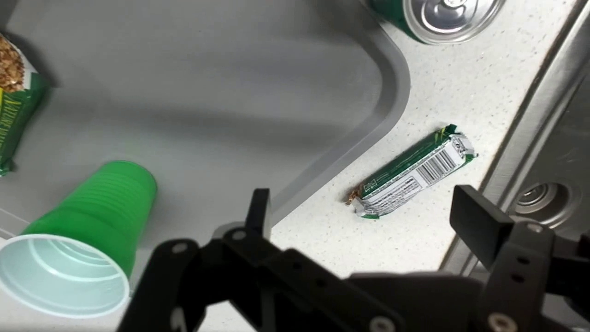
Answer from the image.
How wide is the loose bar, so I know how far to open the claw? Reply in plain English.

The loose bar is roughly 4.1 cm across.

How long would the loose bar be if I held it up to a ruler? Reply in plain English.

From one end to the other, the loose bar is roughly 13.3 cm.

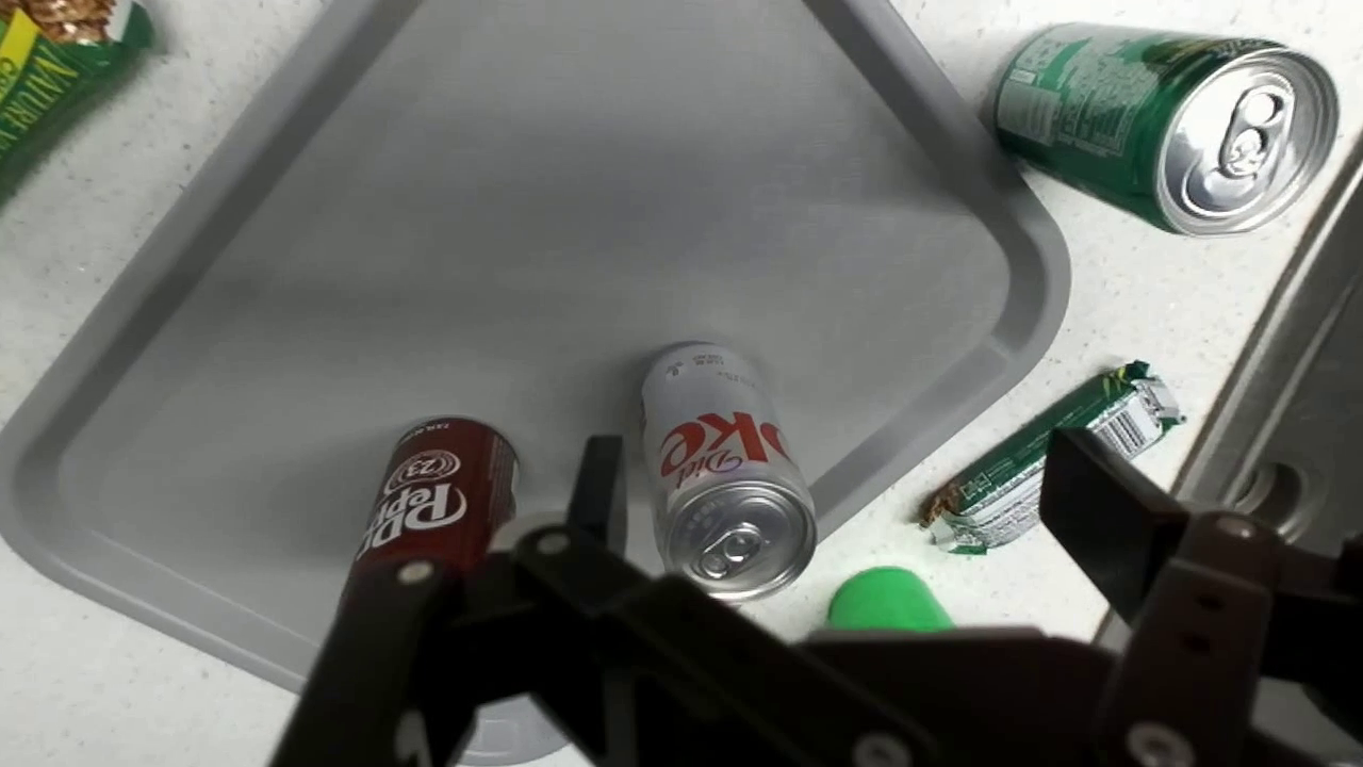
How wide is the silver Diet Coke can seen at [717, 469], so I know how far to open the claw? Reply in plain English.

The silver Diet Coke can seen at [717, 469] is roughly 5.3 cm across.

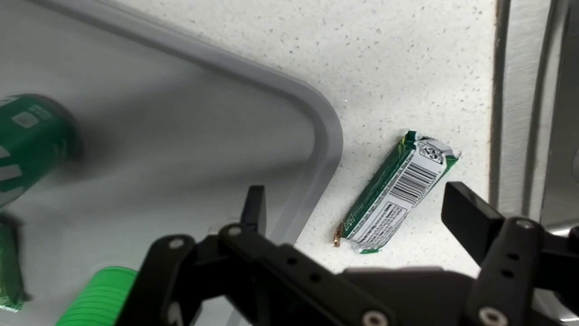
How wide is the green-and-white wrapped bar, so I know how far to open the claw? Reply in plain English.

The green-and-white wrapped bar is roughly 4.1 cm across.

